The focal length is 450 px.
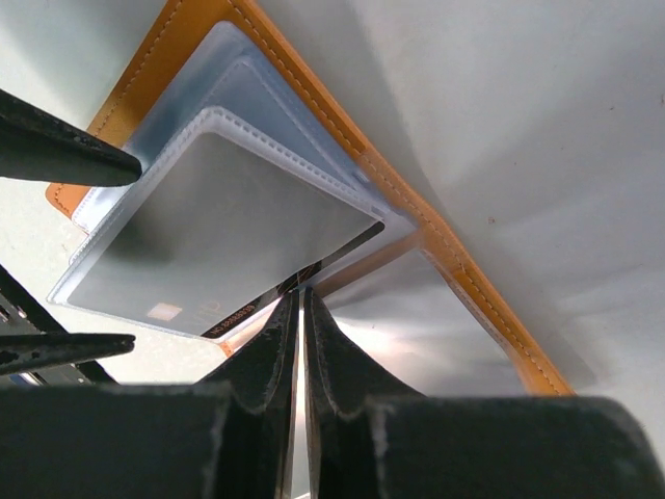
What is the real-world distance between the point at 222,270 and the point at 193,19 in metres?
0.065

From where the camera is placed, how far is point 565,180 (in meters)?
0.109

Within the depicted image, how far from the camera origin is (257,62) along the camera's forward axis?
10.3cm

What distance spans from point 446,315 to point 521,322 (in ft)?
0.074

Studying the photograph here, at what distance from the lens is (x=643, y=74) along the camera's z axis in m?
0.093

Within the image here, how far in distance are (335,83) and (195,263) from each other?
0.196 feet

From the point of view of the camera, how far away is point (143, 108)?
0.124 m

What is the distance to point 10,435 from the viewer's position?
0.098 ft

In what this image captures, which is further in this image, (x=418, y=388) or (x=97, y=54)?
(x=418, y=388)

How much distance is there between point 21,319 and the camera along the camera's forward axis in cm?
22.0

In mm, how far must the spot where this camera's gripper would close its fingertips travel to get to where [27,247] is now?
129

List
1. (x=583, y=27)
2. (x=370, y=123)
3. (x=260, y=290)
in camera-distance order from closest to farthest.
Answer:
(x=583, y=27) → (x=370, y=123) → (x=260, y=290)

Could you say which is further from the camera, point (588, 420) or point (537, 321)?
point (537, 321)

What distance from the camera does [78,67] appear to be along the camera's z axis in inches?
5.11

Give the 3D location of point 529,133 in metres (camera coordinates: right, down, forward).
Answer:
(0.045, -0.027, 0.105)

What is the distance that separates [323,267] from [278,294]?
0.020 meters

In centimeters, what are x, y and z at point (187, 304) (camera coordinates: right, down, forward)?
(-4.5, 1.7, 13.7)

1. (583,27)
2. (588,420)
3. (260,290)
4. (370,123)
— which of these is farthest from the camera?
(260,290)

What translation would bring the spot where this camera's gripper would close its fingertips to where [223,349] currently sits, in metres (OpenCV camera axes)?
(-0.033, 0.023, 0.028)

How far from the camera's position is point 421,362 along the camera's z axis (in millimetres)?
144

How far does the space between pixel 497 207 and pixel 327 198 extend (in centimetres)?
4.4

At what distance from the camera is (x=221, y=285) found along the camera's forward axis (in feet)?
0.435

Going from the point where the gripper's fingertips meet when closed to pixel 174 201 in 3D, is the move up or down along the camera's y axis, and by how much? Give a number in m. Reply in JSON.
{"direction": "up", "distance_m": 0.028}

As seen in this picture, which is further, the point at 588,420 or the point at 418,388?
the point at 418,388

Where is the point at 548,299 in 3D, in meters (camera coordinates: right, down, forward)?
(0.059, 0.014, 0.127)

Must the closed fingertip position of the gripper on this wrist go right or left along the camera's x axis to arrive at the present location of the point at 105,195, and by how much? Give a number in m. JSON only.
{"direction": "left", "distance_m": 0.062}

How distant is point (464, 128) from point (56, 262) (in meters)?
0.174
